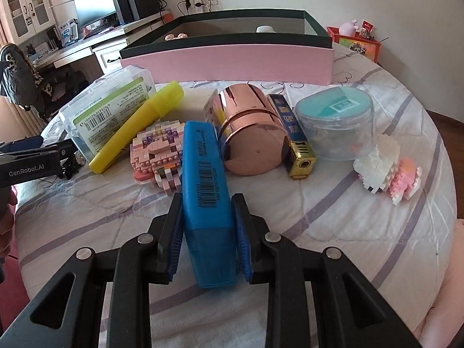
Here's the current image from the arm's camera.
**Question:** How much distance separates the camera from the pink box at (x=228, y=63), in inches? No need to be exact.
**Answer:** About 9 inches from the camera.

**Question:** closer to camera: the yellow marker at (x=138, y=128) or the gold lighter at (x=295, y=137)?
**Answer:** The gold lighter is closer to the camera.

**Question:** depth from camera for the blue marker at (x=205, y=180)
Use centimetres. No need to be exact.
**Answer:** Maybe 11 centimetres.

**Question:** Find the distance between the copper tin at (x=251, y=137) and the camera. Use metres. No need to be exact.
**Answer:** About 0.12 metres from the camera.

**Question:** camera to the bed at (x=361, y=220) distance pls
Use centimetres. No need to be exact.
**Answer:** 9 centimetres.

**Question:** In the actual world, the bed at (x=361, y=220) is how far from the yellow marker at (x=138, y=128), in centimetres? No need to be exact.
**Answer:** roughly 17 centimetres

